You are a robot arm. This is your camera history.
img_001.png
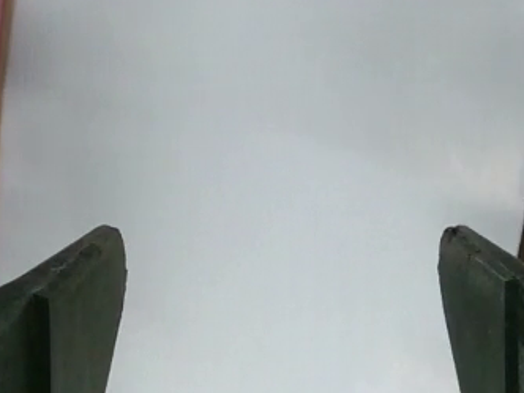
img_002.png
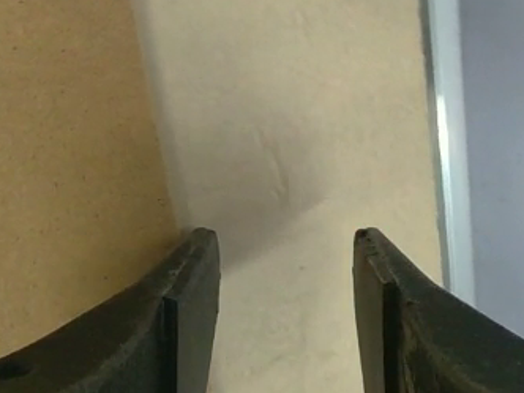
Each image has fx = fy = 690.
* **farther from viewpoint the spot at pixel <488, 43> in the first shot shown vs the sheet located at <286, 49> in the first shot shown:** the sheet located at <286, 49> in the first shot shown
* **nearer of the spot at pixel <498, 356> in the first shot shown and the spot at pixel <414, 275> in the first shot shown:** the spot at pixel <498, 356> in the first shot shown
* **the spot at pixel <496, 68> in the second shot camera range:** 7.5 inches
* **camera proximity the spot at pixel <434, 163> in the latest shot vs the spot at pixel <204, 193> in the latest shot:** the spot at pixel <204, 193> in the latest shot
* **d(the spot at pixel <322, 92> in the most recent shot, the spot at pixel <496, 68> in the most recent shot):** 2.5 inches
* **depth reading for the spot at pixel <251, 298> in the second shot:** 6.6 inches
